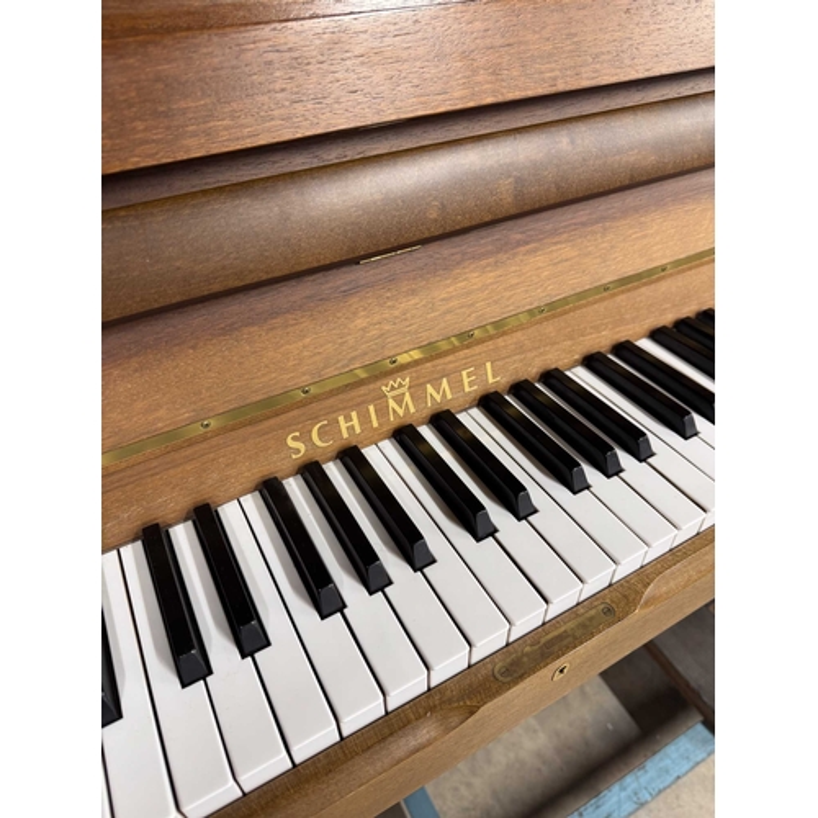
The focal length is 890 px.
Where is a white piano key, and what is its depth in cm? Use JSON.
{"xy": [231, 676], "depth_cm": 39.8}
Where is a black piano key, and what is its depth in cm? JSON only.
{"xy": [175, 607], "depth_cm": 41.3}
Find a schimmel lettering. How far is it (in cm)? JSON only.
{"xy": [393, 406], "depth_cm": 49.8}
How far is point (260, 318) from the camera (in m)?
0.437
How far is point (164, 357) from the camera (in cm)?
42.1
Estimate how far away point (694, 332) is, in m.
0.592
